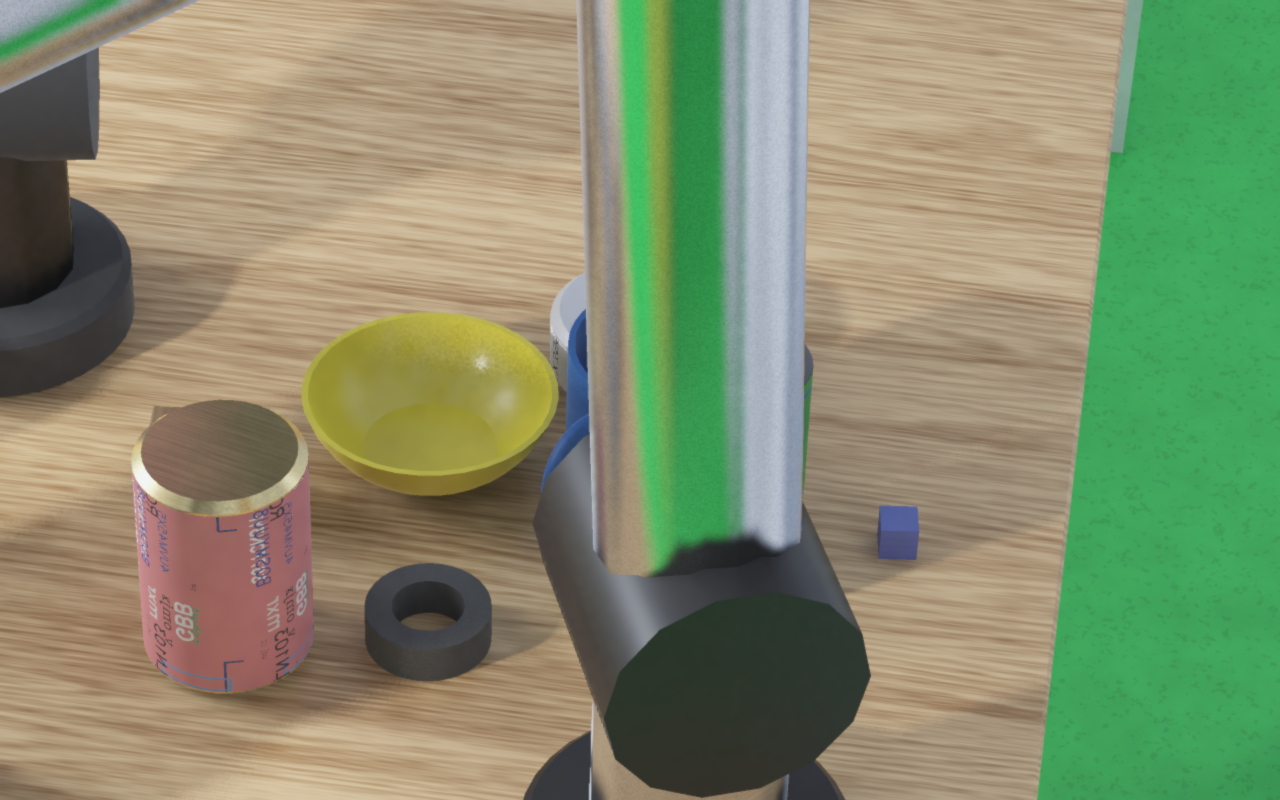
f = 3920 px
the depth at the block at column 898, row 532, in m? No need to be exact.
=> 1.8 m.
Next, the distance between the can at column 224, row 545 and the block at column 898, row 532. Report lengths in m. No need to be exact.
=> 0.3 m.
Range to the point at column 67, row 320, in m? No need to be exact.
=> 1.8 m.
Quick one: depth of the can at column 224, row 545, in m? No need to be exact.
=> 1.6 m.
depth of the point at column 595, row 172
Report lengths in m. No need to be exact.
=> 1.4 m.
Distance between the bowl at column 429, row 401 and the point at column 48, row 338 please
Report lengths in m. No need to be exact.
=> 0.2 m.
Between the point at column 595, row 172 and the point at column 67, row 320, what's the distance, in m? No need to be exact.
=> 0.5 m.
What's the distance from my viewpoint to the bowl at column 429, row 401, in m? No need to be exact.
=> 1.8 m.
